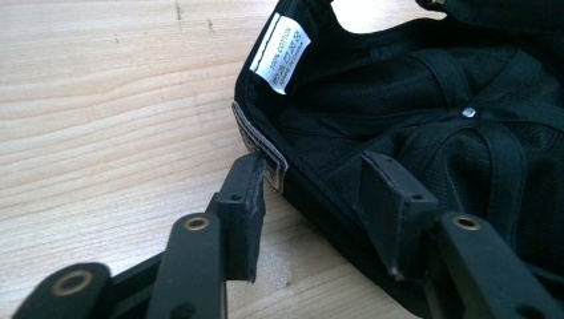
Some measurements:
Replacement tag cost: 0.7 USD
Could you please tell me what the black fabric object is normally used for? Wearing on the head
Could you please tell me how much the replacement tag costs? The replacement tag costs 0.7 USD.
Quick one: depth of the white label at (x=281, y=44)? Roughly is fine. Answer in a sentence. The camera is separated from the white label at (x=281, y=44) by 0.11 m.
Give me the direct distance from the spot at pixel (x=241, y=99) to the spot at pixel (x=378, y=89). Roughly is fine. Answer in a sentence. The actual distance between the spot at pixel (x=241, y=99) and the spot at pixel (x=378, y=89) is close to 0.09 m.
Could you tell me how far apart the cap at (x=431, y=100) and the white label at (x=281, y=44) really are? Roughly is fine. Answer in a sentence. The segment joining the cap at (x=431, y=100) and the white label at (x=281, y=44) has a length of 0.09 m.
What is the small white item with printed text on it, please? A fabric care label
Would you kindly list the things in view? Black cap, white label, gripper fingers, wooden surface
